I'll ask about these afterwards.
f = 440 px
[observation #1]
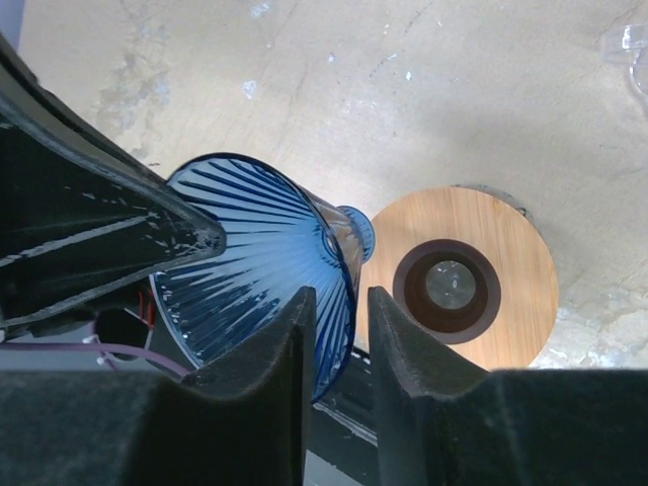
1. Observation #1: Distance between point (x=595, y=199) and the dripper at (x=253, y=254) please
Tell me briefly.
About 10.0 inches apart.
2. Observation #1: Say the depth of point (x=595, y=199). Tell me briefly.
Somewhere near 11.9 inches.
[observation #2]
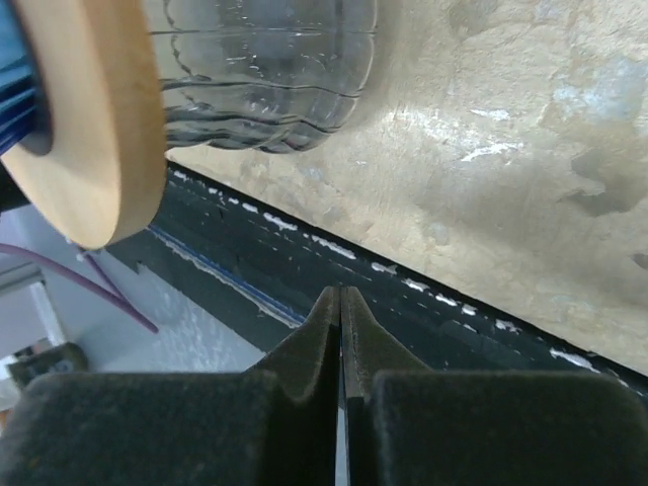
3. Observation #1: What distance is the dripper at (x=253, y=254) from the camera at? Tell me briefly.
I'd say 7.4 inches.
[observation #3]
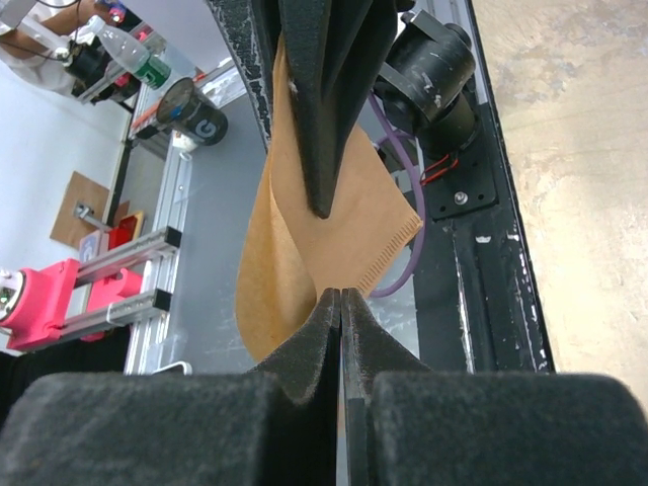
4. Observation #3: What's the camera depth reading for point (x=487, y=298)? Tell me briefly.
Somewhere near 15.5 inches.
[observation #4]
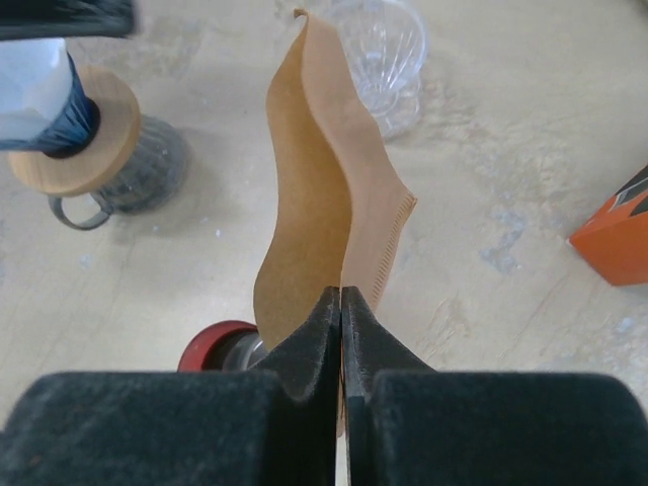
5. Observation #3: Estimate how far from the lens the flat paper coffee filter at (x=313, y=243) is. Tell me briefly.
Somewhere near 5.9 inches.
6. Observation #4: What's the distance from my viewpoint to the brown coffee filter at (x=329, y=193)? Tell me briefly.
The camera is 5.4 inches from the brown coffee filter at (x=329, y=193).
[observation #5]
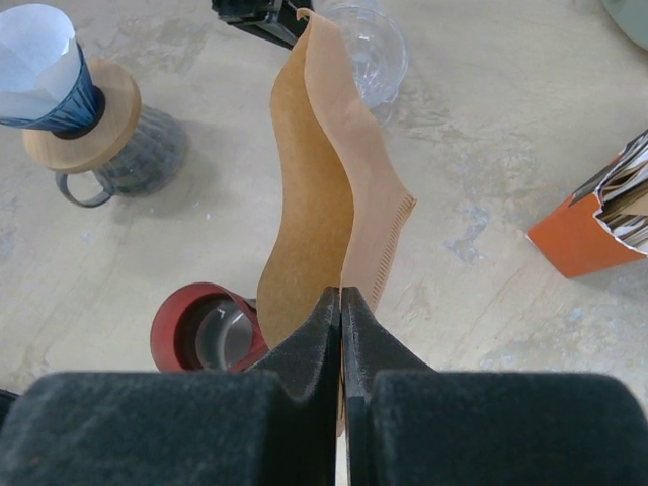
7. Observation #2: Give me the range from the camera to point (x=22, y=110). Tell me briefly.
It's about 4.4 inches away.
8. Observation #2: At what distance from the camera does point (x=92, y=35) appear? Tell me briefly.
Its depth is about 3.3 inches.
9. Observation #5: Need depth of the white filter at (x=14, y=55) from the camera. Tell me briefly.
Its depth is about 14.3 inches.
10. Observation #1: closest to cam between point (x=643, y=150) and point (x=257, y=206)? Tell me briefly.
It looks like point (x=257, y=206) is nearer.
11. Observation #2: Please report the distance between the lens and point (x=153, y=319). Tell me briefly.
I'd say 17.4 inches.
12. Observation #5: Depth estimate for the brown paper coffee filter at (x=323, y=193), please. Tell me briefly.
Estimated at 5.6 inches.
